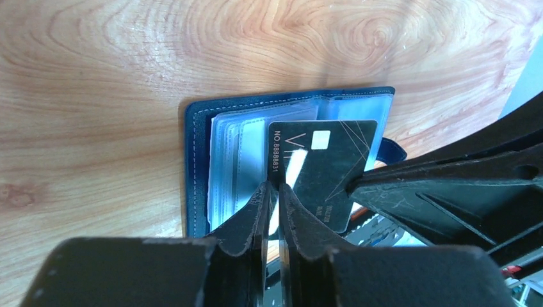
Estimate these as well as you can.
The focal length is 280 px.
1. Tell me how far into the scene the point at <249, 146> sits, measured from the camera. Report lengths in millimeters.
Roughly 133 millimeters.
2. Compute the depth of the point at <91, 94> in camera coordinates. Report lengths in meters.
Looks like 0.091 meters.
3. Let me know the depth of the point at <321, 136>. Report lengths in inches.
The point at <321, 136> sits about 5.5 inches away.
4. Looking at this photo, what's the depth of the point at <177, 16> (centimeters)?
Roughly 9.7 centimeters.
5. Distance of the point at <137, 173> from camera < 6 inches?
yes
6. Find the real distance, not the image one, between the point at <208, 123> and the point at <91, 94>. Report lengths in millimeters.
43 millimeters or so.
